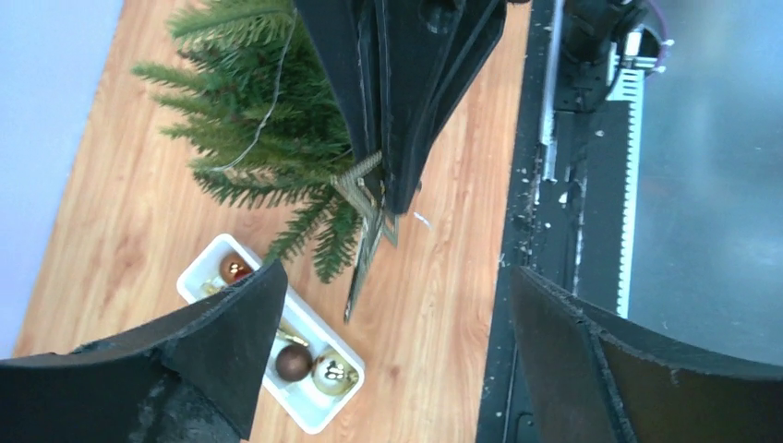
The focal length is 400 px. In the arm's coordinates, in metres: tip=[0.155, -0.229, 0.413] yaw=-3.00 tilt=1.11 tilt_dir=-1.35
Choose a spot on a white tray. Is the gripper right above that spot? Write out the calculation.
White tray: pixel (311, 406)
Where the gripper would land: (444, 301)
Gap right in the image ≈ -0.170 m
Gap up in the image ≈ -0.133 m
Image right, in the arm's axes = (cos(yaw), sin(yaw)) = (cos(-3.00), sin(-3.00)) = (-0.990, -0.141)
Image up, in the arm's axes = (-sin(yaw), cos(yaw)) = (0.141, -0.990)
Move = gap right × image right + gap up × image up = -0.170 × (-0.990, -0.141) + (-0.133) × (0.141, -0.990) = (0.150, 0.156) m
Target = tip + move = (0.155, -0.229) + (0.150, 0.156) = (0.305, -0.073) m
Distance to move = √(0.150² + 0.156²) = 0.216 m
Lined up (within 0.02 m)? 0.216 ≥ 0.02, so no
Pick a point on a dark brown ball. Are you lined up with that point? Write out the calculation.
Dark brown ball: pixel (295, 357)
Where the gripper would land: (444, 301)
Gap right in the image ≈ -0.188 m
Gap up in the image ≈ -0.072 m
Image right, in the arm's axes = (cos(yaw), sin(yaw)) = (cos(-3.00), sin(-3.00)) = (-0.990, -0.141)
Image up, in the arm's axes = (-sin(yaw), cos(yaw)) = (0.141, -0.990)
Move = gap right × image right + gap up × image up = -0.188 × (-0.990, -0.141) + (-0.072) × (0.141, -0.990) = (0.176, 0.098) m
Target = tip + move = (0.155, -0.229) + (0.176, 0.098) = (0.331, -0.131) m
Distance to move = √(0.176² + 0.098²) = 0.201 m
Lined up (within 0.02 m)? 0.201 ≥ 0.02, so no
